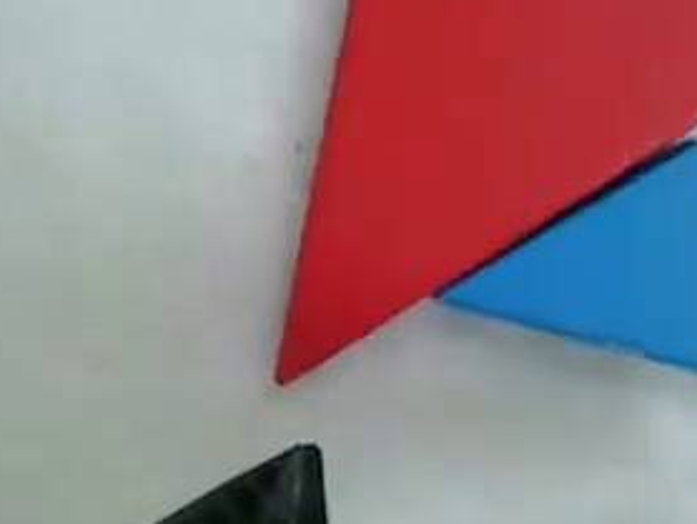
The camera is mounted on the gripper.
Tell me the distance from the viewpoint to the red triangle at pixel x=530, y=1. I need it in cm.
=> About 13.8 cm
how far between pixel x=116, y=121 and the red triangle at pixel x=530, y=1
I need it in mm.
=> About 54 mm
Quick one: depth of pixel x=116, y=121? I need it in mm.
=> About 144 mm
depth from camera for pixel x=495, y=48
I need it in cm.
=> About 14.0 cm
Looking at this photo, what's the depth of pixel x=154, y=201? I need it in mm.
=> About 147 mm
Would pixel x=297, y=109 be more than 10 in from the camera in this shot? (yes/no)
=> No
